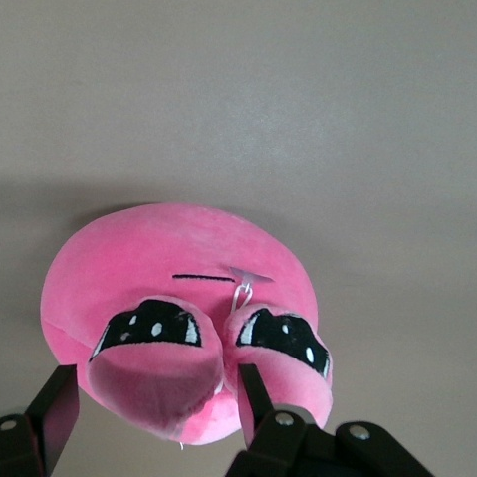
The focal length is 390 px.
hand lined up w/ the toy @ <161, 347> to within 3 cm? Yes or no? yes
